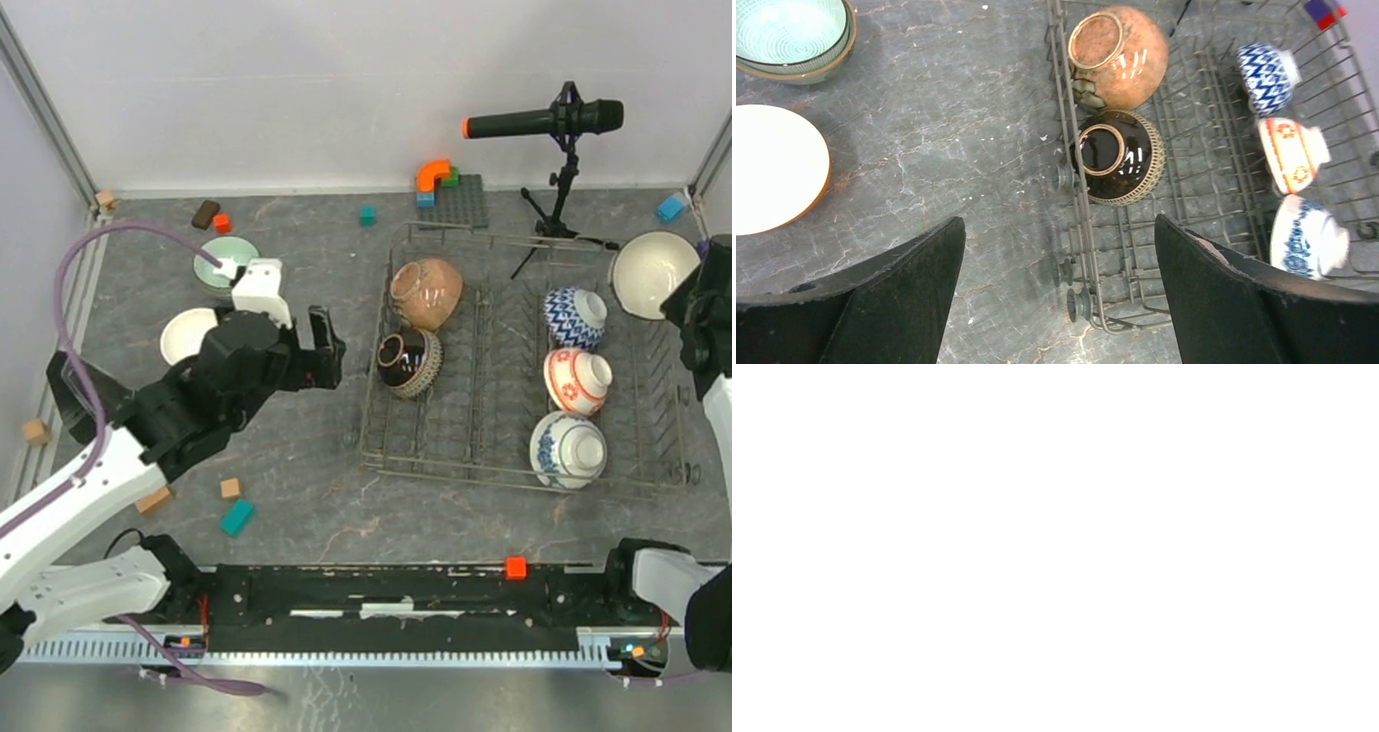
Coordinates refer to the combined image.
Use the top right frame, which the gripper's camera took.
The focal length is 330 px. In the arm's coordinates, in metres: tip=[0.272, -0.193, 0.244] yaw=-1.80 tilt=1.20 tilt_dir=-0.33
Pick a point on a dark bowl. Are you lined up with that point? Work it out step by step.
Dark bowl: at (1119, 155)
Spot straight below the gripper: (1008, 260)
Gap right in the picture ~ 0.095 m
Gap up in the picture ~ 0.094 m
Picture right, in the arm's axes = (cos(yaw), sin(yaw)) = (cos(-1.80), sin(-1.80)) = (-0.227, -0.974)
Picture up, in the arm's axes = (-sin(yaw), cos(yaw)) = (0.974, -0.227)
Move = gap right * picture right + gap up * picture up = 0.095 * (-0.227, -0.974) + 0.094 * (0.974, -0.227) = (0.070, -0.114) m
New position = tip + move = (0.272, -0.193) + (0.070, -0.114) = (0.342, -0.307) m
Distance to move = sqrt(0.070**2 + (-0.114)**2) = 0.134 m
Lined up (within 0.02 m)? 0.134 >= 0.02, so no
